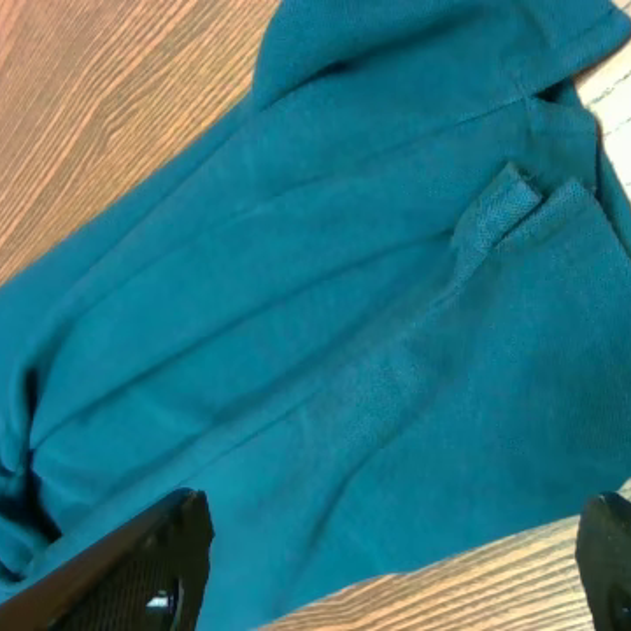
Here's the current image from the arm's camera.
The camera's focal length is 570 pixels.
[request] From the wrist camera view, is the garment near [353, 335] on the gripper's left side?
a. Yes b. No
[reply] a
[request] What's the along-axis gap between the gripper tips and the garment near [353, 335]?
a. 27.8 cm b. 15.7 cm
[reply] b
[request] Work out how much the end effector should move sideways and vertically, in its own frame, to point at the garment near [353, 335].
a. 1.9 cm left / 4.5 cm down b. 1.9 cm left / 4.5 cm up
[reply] a
